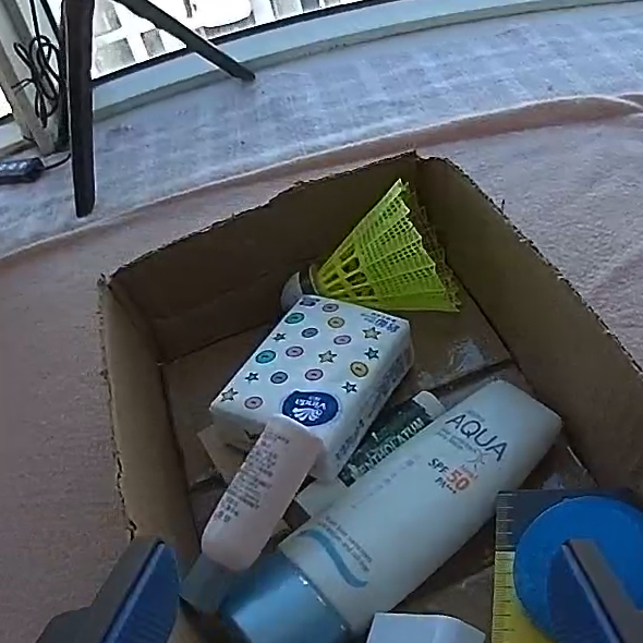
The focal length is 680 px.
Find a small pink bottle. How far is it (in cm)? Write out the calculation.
Position in the image: (262, 482)
Edge pixels: (217, 565), (301, 426)
Size in the image = √((301 - 217)² + (565 - 426)²) = 162 px
True size ≈ 5.5 cm
Depth = focal length · true size / size in the image = 680 · 5.5 / 162 = 23.1 cm
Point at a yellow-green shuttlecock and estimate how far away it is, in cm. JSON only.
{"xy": [395, 261], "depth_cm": 28.5}
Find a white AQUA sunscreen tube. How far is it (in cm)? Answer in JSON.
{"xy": [417, 500], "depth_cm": 23.2}
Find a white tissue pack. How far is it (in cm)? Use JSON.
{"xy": [312, 373], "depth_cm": 26.1}
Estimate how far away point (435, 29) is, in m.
0.546
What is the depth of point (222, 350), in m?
0.332
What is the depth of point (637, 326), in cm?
30.0
